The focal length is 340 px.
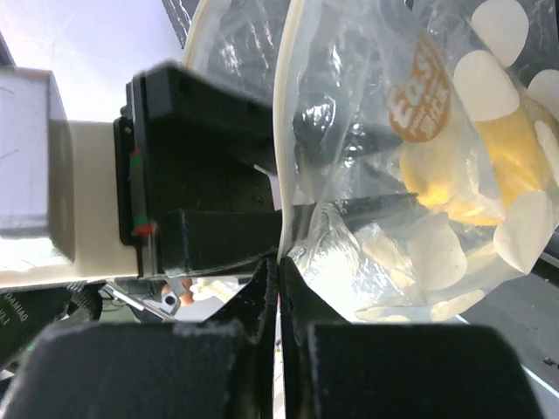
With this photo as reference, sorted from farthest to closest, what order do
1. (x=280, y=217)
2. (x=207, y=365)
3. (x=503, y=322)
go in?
(x=503, y=322) → (x=280, y=217) → (x=207, y=365)

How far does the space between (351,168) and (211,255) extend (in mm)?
92

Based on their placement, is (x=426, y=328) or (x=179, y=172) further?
(x=179, y=172)

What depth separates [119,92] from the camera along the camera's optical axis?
72.0 centimetres

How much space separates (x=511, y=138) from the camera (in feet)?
0.609

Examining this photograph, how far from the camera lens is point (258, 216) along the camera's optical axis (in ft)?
0.457

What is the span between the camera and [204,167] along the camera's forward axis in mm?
147

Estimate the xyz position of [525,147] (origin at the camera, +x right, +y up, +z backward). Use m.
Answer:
(0.132, 0.036, -0.185)

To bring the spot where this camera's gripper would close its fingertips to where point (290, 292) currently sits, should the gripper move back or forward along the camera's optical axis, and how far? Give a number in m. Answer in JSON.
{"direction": "back", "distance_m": 0.051}

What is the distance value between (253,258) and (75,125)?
3.18 inches

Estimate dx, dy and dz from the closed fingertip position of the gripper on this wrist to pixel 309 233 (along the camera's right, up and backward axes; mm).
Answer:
(14, 10, -10)

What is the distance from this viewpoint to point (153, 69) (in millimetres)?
123

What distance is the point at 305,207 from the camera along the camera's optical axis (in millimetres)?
156

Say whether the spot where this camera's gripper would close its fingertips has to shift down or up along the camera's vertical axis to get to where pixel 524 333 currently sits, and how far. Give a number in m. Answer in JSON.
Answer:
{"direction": "down", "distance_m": 0.079}

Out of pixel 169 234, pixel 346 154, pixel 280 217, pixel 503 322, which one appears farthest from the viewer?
pixel 503 322

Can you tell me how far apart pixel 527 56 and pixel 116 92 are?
0.743m

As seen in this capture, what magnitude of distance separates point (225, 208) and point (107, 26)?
26.80 inches

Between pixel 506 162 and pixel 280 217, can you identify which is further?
pixel 506 162

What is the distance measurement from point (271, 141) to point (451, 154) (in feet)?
0.337

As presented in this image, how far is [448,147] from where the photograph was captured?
0.186 m

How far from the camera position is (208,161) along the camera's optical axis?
14.9 cm

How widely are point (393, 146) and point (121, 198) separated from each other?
5.33 inches

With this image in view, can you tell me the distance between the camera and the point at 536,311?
10.03 inches

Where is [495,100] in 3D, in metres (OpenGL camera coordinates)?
(0.119, 0.063, -0.189)

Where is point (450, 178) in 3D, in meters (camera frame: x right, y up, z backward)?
(0.093, 0.019, -0.189)

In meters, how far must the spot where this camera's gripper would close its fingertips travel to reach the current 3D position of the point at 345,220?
0.042
